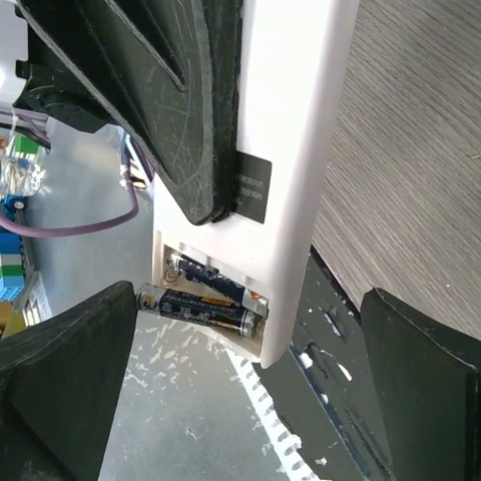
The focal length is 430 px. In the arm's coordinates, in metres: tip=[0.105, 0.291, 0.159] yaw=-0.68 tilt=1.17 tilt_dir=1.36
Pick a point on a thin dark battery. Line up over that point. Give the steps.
Thin dark battery: pixel (202, 275)
Spot straight below the gripper: (248, 290)
Error right in the image ≈ -0.002 m
Error up in the image ≈ 0.005 m
Image right, in the arm's axes = (cos(yaw), sin(yaw)) = (cos(-0.68), sin(-0.68)) = (0.778, -0.629)
Image up, in the arm's axes = (-sin(yaw), cos(yaw)) = (0.629, 0.778)
Move = error right * image right + error up * image up = -0.002 * (0.778, -0.629) + 0.005 * (0.629, 0.778) = (0.002, 0.005) m
New position = tip + move = (0.105, 0.291) + (0.002, 0.005) = (0.107, 0.296) m
Distance to move = sqrt(0.002^2 + 0.005^2) = 0.005 m
Already lined up (within 0.02 m)? 0.005 < 0.02, so yes
